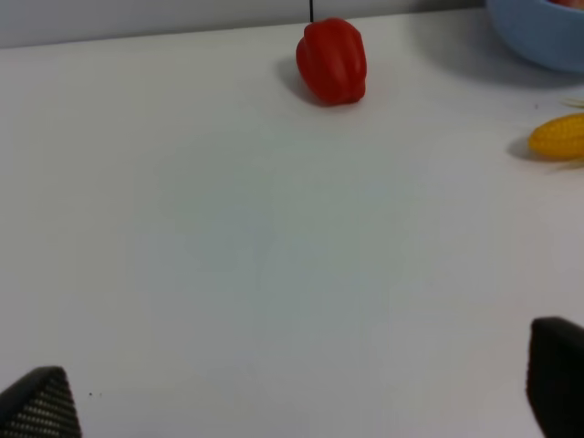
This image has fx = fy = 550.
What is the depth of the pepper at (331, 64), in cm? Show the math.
Physical span ≈ 8.2 cm
Endpoints: (325, 20), (337, 103)
Span in pixels = sqrt((337 - 325)^2 + (103 - 20)^2) = 84 px
Distance = focal length * physical span / span in pixels = 550 * 8.2 / 84 = 53.7 cm
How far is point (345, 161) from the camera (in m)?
0.507
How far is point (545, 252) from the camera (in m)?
0.427
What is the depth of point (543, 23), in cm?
49.6
